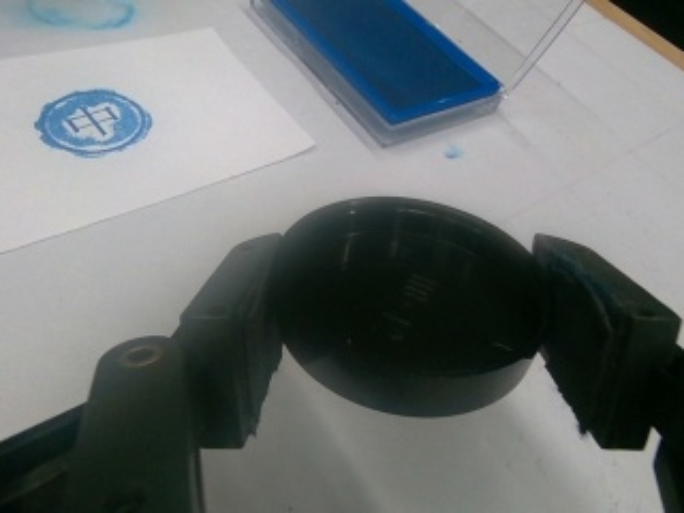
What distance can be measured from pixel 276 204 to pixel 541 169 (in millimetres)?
146

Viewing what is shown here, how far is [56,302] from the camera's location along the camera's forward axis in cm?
15.4

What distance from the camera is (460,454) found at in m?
0.148

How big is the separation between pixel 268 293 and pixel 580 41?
38.0 centimetres

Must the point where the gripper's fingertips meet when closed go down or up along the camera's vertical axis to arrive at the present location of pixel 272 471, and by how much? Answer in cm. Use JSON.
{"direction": "down", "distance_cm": 5.6}

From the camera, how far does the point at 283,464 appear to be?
137mm

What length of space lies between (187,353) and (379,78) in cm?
20.8

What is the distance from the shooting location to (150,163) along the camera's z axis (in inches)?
7.69

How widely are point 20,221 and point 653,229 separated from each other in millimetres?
283

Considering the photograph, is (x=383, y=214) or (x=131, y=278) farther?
(x=131, y=278)

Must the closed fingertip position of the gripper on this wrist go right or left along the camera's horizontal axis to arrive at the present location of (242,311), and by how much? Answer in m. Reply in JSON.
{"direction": "left", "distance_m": 0.029}

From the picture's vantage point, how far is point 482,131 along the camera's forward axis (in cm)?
25.4

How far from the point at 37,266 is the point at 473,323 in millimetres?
148

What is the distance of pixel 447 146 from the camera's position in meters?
0.240

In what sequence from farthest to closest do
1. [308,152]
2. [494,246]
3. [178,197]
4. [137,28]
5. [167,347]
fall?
[137,28]
[308,152]
[178,197]
[494,246]
[167,347]

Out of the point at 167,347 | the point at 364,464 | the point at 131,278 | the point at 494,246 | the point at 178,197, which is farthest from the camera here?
the point at 178,197

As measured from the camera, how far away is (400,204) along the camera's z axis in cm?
9.6

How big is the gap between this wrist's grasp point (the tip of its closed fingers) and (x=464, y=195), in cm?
12.2

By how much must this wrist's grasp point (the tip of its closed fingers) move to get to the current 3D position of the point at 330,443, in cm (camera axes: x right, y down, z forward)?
(-1.9, 5.1, 3.1)

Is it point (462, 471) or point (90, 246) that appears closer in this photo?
point (462, 471)

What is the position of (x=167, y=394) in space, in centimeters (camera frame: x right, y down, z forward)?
(-2.0, 1.6, 5.6)

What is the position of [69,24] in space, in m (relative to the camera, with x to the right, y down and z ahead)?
(-0.136, -0.116, 0.238)

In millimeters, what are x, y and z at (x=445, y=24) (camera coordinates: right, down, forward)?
(73, -162, 320)

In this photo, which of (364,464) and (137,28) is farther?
(137,28)

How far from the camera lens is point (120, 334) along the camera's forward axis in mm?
151

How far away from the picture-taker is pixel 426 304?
0.085 meters

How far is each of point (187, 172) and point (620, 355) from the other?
0.577 feet
